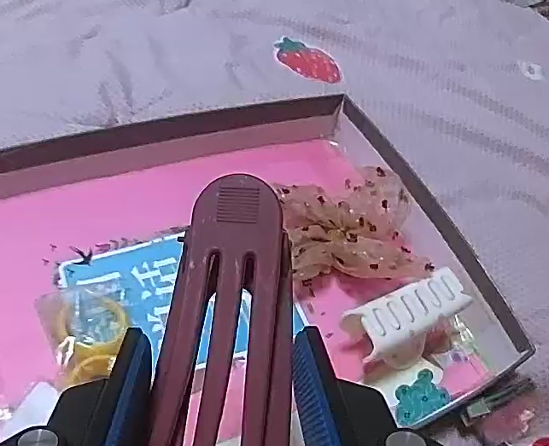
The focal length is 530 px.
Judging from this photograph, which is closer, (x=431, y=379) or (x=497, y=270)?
(x=431, y=379)

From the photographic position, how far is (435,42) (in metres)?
0.53

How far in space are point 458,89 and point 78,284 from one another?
0.38m

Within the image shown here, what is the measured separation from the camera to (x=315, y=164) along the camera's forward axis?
14.69 inches

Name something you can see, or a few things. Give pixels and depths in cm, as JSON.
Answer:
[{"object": "tray", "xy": [441, 221], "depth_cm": 31.5}]

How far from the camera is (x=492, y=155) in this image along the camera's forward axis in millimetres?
412

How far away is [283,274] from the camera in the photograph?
0.437ft

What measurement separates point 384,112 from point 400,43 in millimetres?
133

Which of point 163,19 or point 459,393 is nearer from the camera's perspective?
point 459,393

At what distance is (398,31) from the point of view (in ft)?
1.74

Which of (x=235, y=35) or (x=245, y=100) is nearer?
(x=245, y=100)

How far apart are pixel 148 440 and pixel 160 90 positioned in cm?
33.3

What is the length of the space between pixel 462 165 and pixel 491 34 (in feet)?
0.94

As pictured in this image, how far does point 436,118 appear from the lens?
0.43 metres

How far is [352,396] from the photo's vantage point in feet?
0.31

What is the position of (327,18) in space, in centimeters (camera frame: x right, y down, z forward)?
(5.9, -21.3, 52.0)

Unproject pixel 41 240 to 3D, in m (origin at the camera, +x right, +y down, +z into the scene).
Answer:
(-0.136, 0.011, 0.288)

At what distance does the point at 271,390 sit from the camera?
10.9cm
